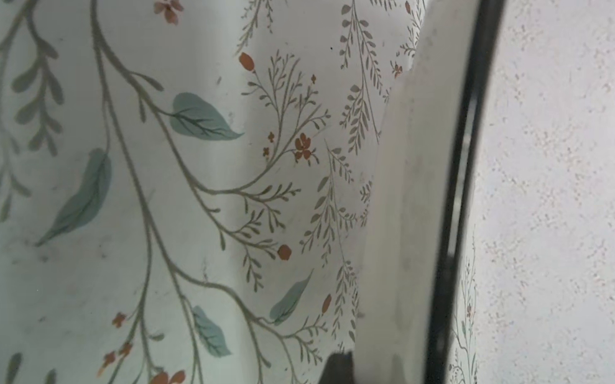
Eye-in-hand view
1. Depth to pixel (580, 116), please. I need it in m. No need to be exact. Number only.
0.41
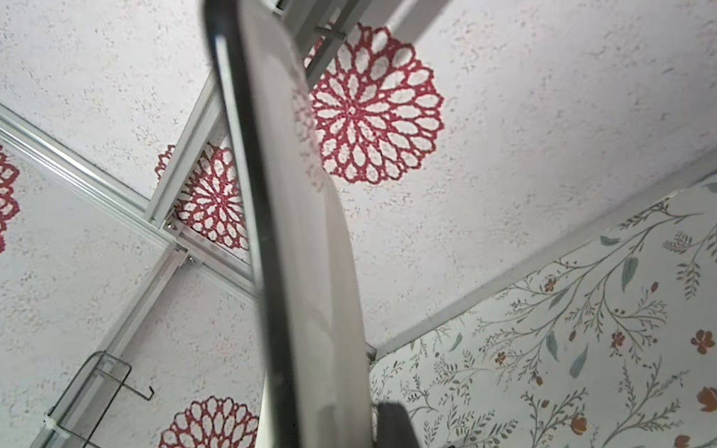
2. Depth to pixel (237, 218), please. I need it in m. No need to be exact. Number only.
0.72
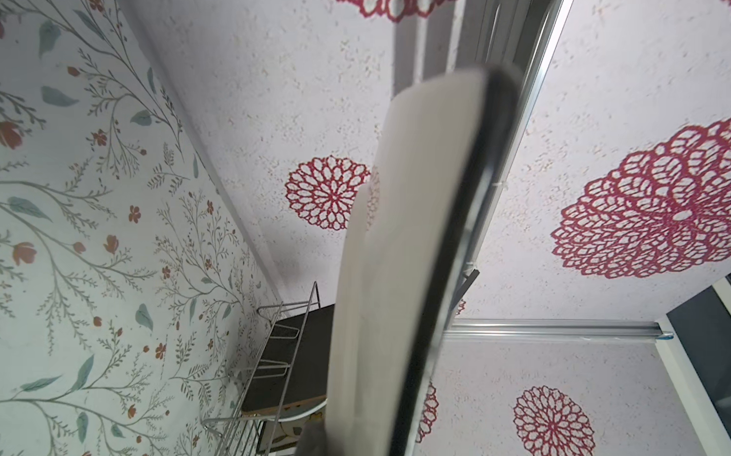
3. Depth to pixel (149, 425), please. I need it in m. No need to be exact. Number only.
0.32
